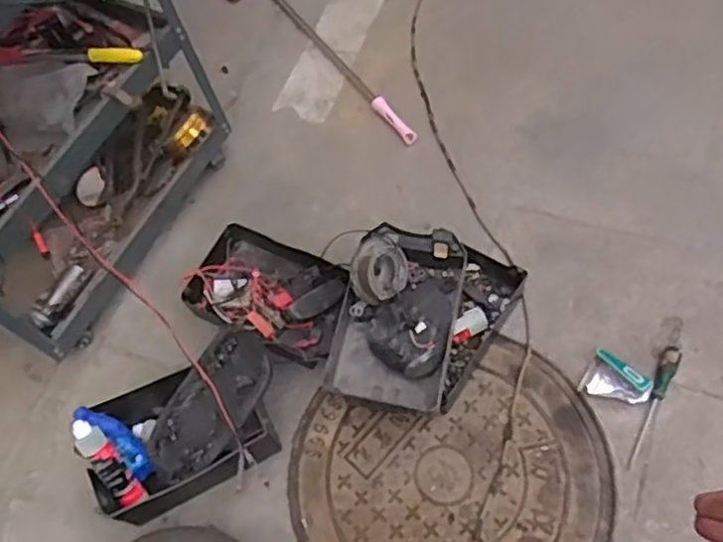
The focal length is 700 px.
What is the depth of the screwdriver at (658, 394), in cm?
131.4
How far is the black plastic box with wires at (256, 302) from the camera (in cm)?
153.6
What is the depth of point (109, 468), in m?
1.238
